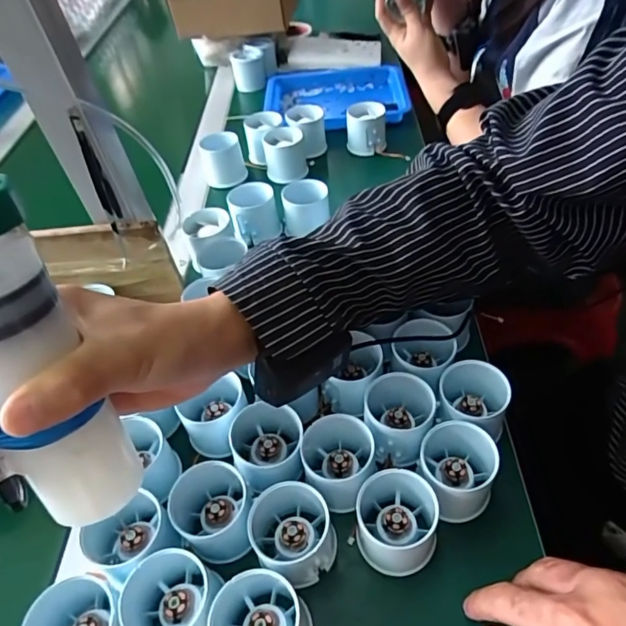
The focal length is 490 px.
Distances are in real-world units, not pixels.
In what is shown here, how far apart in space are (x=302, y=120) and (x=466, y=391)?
466 millimetres

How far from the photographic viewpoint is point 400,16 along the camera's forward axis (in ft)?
2.20

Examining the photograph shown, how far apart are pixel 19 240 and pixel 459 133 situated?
60.8 cm

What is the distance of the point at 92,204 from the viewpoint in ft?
1.45

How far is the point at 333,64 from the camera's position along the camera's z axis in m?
0.92

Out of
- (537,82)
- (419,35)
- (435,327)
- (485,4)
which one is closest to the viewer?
(435,327)

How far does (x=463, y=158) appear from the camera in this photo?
35.9 cm

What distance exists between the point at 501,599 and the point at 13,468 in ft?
0.86

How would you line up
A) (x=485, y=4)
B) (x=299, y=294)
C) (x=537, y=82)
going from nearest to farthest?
1. (x=299, y=294)
2. (x=537, y=82)
3. (x=485, y=4)

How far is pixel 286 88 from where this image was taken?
0.86 metres

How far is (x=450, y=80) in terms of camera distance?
2.170 feet

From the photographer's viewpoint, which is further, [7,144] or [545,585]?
[7,144]

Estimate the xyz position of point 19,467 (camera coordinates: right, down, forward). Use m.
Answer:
(-0.150, 0.080, 0.257)

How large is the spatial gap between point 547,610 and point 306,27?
1.10m

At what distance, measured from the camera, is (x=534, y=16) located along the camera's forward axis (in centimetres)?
57.0

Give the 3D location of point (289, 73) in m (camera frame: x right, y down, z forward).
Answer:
(-0.041, -0.428, 0.897)

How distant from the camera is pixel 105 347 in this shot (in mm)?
247

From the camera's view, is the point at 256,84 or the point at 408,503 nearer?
the point at 408,503

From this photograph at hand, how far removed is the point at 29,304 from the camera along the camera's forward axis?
220 millimetres

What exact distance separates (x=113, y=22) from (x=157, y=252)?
45.01 inches

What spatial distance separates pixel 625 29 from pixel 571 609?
0.33m

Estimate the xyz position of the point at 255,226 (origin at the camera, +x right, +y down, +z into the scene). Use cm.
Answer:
(-6.4, -9.7, 56.2)

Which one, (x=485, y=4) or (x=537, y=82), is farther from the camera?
(x=485, y=4)
